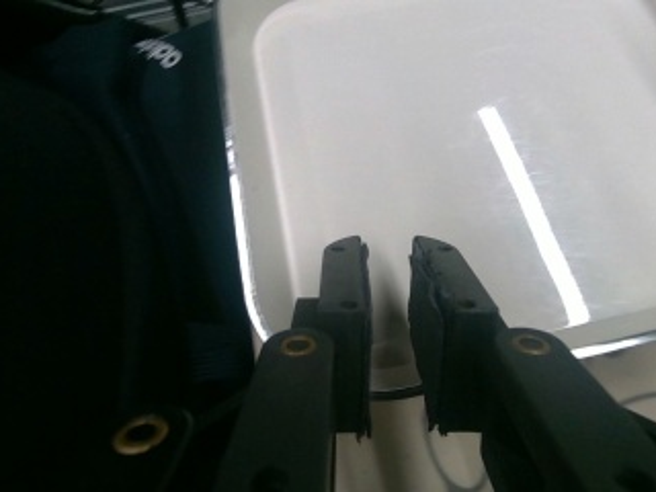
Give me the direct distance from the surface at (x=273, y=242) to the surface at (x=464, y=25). around 10.5 centimetres
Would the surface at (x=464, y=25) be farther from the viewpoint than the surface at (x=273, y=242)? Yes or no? yes
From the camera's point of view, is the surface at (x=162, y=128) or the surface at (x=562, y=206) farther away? the surface at (x=162, y=128)
